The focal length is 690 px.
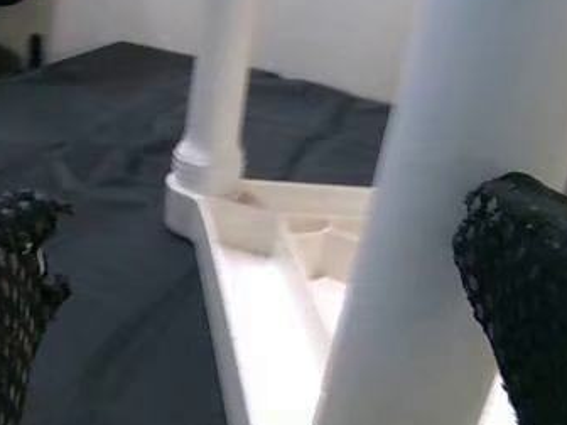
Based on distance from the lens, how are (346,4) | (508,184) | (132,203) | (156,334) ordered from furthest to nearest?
(346,4) > (132,203) > (156,334) > (508,184)

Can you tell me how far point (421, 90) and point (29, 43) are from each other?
89.1 centimetres

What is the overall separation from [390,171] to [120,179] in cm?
46.9

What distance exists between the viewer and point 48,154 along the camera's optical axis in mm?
581

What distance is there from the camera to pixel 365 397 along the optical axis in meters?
0.128

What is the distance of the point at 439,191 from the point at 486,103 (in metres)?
0.015

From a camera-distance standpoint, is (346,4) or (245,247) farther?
(346,4)

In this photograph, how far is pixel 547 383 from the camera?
3.22 inches

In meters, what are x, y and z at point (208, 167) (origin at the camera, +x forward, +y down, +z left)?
(0.443, -0.029, 0.050)

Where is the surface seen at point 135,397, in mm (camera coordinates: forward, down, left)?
(324, 89, 72)

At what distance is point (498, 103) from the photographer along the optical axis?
10.6 cm

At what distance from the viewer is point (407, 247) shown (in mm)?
116

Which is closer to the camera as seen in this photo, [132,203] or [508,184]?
[508,184]

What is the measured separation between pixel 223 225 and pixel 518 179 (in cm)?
34.8

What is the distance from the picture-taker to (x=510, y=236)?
92 mm

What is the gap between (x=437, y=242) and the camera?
11.3 centimetres

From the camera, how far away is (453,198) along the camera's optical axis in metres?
0.111

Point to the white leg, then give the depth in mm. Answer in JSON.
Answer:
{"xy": [468, 154], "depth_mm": 108}
